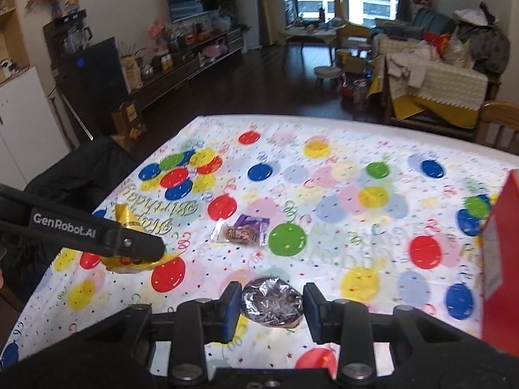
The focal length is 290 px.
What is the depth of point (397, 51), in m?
1.845
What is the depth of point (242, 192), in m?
0.406
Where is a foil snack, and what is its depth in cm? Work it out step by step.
Position in the image: (273, 301)
Edges: (270, 327), (275, 276)
Size in pixels = sqrt((275 - 270)^2 + (327 - 276)^2) = 51 px
Real size: about 2.5 cm
Distance = focal length * real size / size in pixels = 290 * 2.5 / 51 = 14.2 cm
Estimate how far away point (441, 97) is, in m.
1.546
